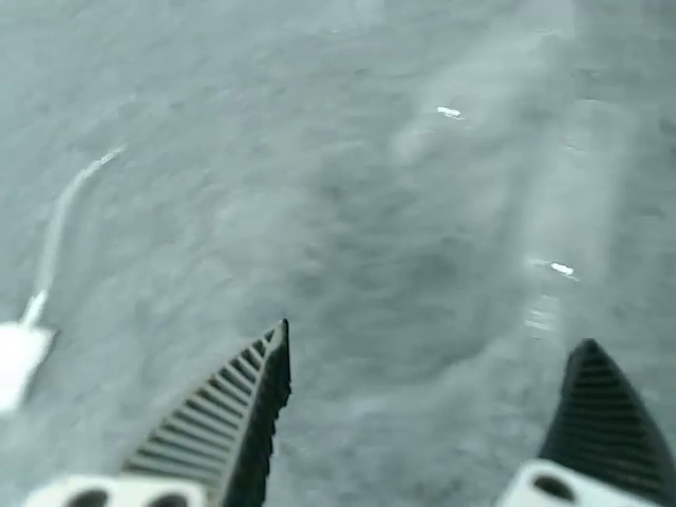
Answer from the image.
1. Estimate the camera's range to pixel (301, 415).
About 197 millimeters
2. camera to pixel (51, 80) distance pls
About 219 millimeters
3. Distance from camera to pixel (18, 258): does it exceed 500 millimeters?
No
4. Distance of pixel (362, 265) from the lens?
About 205 millimeters
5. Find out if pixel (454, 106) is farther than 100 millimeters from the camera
Yes
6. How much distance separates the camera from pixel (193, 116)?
About 215 millimeters
